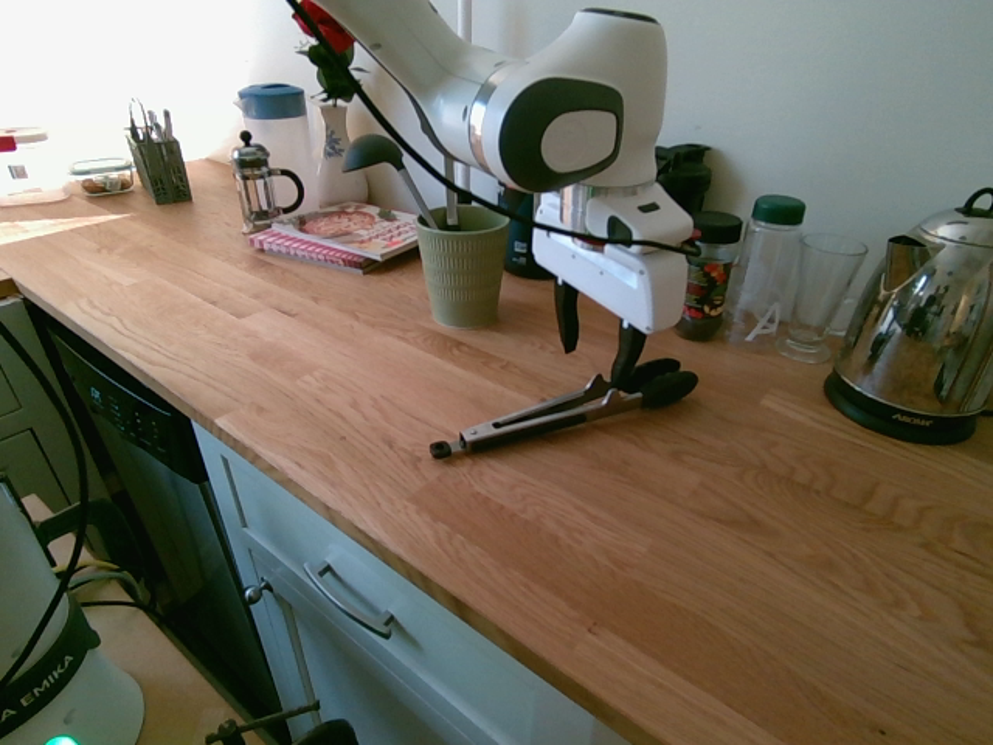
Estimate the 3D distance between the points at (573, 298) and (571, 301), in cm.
0.4
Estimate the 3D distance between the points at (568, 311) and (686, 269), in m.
0.167
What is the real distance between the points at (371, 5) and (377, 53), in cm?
3.8
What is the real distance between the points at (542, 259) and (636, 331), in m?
0.144
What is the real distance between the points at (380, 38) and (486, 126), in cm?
10.7
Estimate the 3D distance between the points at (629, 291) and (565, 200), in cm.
10.2
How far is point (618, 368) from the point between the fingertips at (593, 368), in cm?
6.1
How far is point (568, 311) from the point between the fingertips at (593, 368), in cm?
7.1
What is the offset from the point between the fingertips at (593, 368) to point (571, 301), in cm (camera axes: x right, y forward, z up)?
-2.6, -1.1, 7.4
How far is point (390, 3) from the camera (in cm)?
46.3
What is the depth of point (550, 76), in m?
0.452
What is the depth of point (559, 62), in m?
0.463
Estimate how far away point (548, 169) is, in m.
0.469
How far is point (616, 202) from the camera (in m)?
0.539
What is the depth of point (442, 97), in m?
0.522
